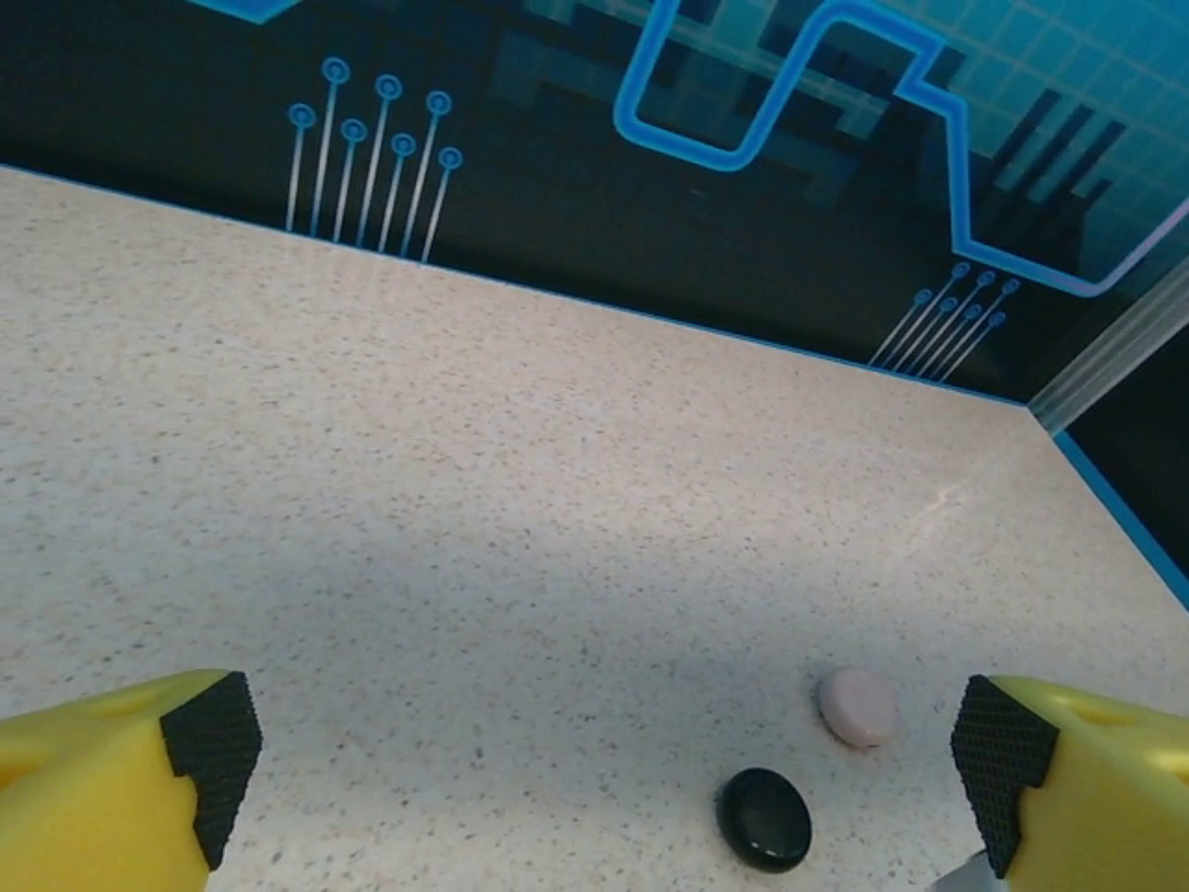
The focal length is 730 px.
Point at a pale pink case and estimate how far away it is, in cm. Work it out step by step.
Location: (857, 707)
Endpoints: (851, 666), (858, 749)
Size in pixels = √((858 − 851)² + (749 − 666)²) = 83 px
Real size ≈ 4.8 cm
Distance from the camera = focal length × real size ÷ size in pixels = 730 × 4.8 ÷ 83 = 42.2 cm
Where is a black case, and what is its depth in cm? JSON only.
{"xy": [764, 820], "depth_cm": 35.9}
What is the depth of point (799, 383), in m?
0.708
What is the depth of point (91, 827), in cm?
6.5
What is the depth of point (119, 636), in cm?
32.3
